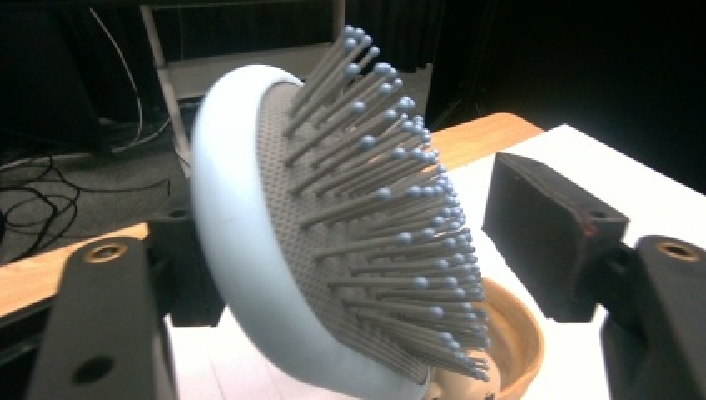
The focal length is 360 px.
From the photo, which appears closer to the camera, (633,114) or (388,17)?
(633,114)

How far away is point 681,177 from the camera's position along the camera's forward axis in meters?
0.984

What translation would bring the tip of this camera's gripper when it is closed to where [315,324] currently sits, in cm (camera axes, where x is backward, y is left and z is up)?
(2.9, 1.3, -3.1)

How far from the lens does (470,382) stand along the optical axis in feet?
0.453

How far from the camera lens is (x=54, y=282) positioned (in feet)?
0.949

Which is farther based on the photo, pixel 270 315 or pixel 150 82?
pixel 150 82

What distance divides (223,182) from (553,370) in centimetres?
26.7

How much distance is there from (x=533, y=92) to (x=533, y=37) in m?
0.187

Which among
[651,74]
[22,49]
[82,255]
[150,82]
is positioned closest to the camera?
[82,255]

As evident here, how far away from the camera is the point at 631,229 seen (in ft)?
1.177

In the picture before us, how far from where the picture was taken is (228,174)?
0.239ft

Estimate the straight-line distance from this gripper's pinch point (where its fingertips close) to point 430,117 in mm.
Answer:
1532

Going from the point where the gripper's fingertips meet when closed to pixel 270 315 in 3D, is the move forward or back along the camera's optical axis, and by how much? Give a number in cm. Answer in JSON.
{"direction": "back", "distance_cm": 3.4}

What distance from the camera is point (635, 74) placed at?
102.3cm

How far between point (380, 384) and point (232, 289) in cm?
4.6

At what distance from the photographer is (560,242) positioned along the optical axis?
0.085 metres

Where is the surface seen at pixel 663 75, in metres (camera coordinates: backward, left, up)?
(-0.967, -0.835, 0.336)

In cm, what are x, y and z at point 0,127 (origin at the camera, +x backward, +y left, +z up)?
(-134.2, 131.6, 27.2)

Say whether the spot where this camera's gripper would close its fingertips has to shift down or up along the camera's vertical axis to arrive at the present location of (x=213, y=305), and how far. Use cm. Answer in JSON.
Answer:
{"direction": "down", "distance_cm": 3.0}

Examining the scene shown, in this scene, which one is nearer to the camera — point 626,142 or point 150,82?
point 626,142

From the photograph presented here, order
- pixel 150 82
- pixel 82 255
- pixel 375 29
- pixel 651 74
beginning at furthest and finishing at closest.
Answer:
pixel 375 29
pixel 150 82
pixel 651 74
pixel 82 255

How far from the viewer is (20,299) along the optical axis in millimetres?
274

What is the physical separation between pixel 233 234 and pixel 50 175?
1806 mm

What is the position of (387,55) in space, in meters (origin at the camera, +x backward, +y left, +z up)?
(-2.248, -0.209, 0.901)

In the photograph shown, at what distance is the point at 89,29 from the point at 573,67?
1619 mm

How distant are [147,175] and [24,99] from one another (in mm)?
449

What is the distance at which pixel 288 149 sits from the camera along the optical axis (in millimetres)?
82
